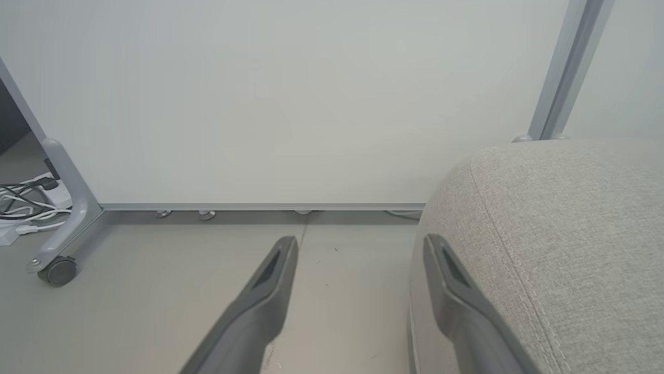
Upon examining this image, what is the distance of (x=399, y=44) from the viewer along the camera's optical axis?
52.5cm

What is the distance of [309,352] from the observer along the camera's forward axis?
1.626 ft

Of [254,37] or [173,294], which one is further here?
[173,294]

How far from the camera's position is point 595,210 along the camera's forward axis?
209 millimetres

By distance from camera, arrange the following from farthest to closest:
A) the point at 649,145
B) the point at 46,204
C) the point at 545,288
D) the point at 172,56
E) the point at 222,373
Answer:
the point at 46,204
the point at 172,56
the point at 649,145
the point at 545,288
the point at 222,373

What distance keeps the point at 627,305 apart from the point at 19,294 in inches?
37.67

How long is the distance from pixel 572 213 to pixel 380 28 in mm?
415

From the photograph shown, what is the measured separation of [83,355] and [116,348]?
0.05 m

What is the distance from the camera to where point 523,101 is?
55.8 centimetres

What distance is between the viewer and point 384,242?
0.71 meters

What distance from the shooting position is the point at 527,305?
0.582ft

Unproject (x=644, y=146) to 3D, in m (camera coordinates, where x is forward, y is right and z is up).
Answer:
(0.286, 0.312, 0.042)

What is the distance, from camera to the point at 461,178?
1.049ft

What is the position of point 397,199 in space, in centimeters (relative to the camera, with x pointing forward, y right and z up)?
(69.5, 14.7, -2.7)

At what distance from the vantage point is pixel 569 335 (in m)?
0.15

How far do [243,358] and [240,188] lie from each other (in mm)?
665

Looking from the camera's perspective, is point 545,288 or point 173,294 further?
point 173,294
